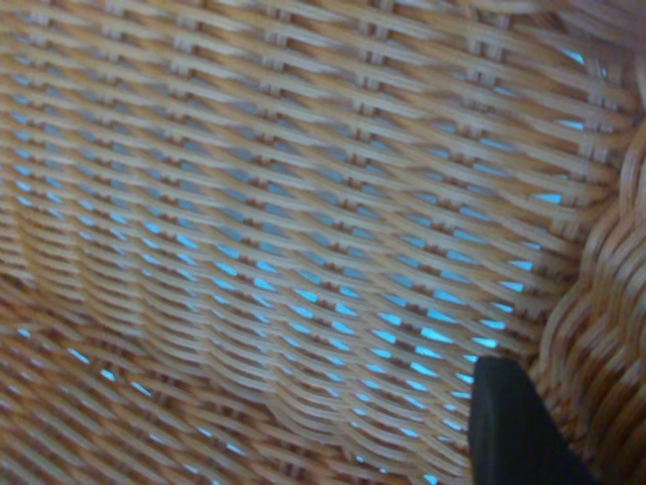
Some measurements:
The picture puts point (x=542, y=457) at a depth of 3 in.
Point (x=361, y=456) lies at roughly 6 in from the camera.
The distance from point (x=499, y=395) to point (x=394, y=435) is 2 in.
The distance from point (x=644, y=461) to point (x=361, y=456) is 3 in.
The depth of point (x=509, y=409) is 4 in.
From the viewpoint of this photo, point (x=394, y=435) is 6 in away.
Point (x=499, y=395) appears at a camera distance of 4 in.
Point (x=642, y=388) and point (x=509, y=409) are 1 in apart.
